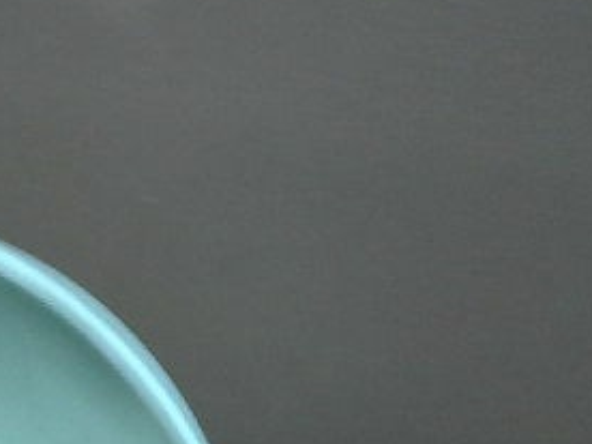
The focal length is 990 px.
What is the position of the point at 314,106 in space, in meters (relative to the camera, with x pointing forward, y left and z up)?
(0.203, -0.004, 0.024)

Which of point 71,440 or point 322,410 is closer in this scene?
point 71,440

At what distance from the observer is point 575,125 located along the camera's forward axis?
0.675 feet

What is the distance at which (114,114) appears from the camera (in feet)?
0.673

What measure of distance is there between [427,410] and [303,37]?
0.081 m

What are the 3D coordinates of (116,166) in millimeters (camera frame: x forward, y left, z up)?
(207, 38, 12)

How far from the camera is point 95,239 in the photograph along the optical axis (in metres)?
0.210

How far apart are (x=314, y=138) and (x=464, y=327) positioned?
4.9 centimetres

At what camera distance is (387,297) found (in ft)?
0.692

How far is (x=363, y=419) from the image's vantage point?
0.217 metres

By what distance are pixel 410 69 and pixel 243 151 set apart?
0.038 metres

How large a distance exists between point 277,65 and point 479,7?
0.042 m

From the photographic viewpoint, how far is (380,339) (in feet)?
0.698

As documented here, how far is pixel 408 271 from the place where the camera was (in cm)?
21.0

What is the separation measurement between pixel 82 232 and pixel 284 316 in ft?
0.151

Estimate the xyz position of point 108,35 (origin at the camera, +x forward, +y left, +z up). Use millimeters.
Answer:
(202, 39, 39)

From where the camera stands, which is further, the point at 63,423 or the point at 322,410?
the point at 322,410

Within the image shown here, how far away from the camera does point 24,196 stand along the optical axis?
0.688ft

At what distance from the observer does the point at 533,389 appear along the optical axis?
214mm

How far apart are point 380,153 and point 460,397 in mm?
53
